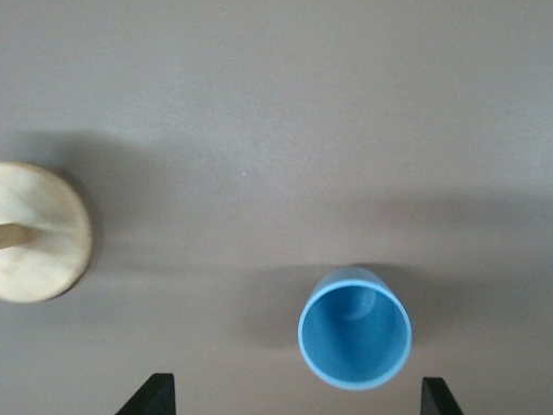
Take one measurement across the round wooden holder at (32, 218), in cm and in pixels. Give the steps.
True span ≈ 12.4 cm
Opposite edges: (34, 166), (34, 300)
Apparent span = 300 - 166 = 134 px
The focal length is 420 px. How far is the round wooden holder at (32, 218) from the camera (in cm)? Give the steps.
Distance from the camera = focal length × true span / apparent span = 420 × 12.4 / 134 = 38.9 cm
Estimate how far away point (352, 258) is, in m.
0.387
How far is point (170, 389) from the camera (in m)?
0.150
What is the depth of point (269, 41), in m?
0.357
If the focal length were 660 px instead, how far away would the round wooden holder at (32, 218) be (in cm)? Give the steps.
Distance from the camera = focal length × true span / apparent span = 660 × 12.4 / 134 = 61.1 cm
